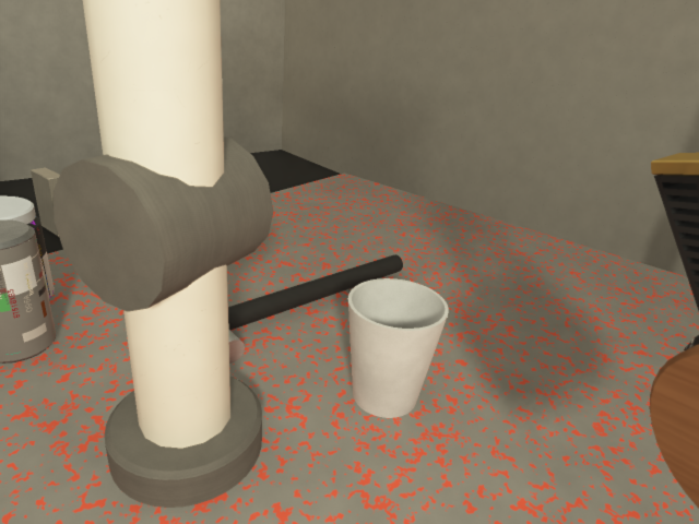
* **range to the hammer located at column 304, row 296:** 59.6 centimeters
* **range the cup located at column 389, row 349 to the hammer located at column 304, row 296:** 21.0 centimeters
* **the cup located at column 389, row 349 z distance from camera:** 40.6 centimeters
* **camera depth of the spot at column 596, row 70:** 224.3 centimeters
